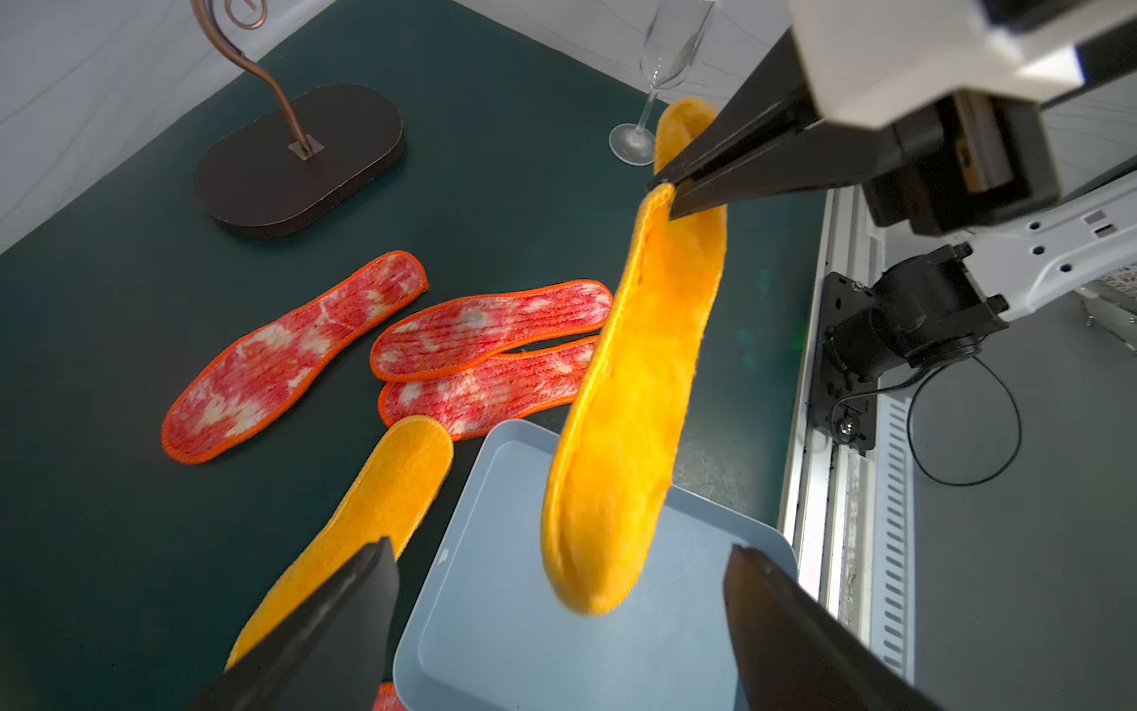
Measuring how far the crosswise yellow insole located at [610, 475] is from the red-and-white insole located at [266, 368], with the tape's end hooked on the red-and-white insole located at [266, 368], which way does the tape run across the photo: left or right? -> right
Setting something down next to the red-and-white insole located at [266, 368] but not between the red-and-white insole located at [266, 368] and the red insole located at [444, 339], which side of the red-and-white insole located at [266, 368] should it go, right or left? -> left
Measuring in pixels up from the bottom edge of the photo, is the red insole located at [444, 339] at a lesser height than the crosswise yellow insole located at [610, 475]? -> no
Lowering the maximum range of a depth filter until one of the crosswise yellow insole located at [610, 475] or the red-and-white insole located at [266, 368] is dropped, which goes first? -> the red-and-white insole
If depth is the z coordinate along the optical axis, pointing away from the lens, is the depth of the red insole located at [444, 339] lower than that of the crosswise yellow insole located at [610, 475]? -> no
